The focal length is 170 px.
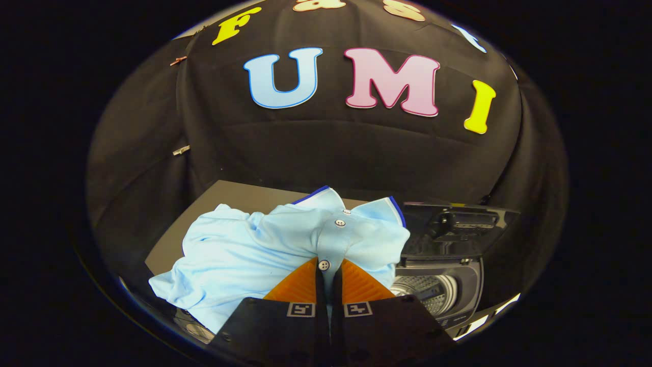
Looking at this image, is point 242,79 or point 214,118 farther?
point 214,118

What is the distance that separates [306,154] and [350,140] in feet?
0.678

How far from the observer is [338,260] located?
0.128m

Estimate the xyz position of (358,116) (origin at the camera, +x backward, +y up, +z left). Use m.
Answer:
(-0.577, 0.323, -0.109)

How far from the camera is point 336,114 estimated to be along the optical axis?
0.585 metres

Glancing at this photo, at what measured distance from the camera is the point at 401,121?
55.5cm

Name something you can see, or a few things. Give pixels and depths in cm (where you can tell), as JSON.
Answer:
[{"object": "washing machine", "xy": [443, 278]}, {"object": "light blue polo shirt", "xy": [264, 244]}, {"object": "dark table", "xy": [224, 196], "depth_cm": 33.0}]

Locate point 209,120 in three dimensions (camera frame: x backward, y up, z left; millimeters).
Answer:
(-638, 428, 648)

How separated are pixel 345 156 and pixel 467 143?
1.916 feet

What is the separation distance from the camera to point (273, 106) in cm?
58.4

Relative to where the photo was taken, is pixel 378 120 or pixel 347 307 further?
pixel 378 120

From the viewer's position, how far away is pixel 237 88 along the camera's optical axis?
20.62 inches

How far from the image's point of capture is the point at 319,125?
24.53 inches

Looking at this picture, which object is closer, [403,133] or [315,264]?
[315,264]

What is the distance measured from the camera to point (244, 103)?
57.6 centimetres

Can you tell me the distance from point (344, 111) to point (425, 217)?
0.511 metres

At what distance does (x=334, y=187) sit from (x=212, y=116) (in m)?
0.784

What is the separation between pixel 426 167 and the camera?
2.171 feet
